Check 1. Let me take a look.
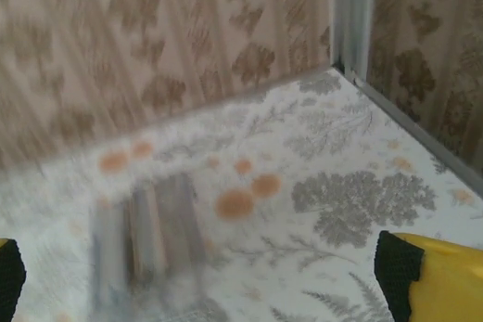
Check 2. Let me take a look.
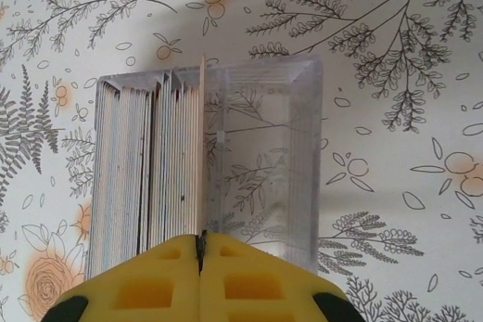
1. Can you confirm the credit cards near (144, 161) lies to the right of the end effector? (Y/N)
N
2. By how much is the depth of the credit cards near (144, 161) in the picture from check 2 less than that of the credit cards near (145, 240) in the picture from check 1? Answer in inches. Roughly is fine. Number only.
9
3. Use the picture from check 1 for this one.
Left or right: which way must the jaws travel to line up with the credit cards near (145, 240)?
left
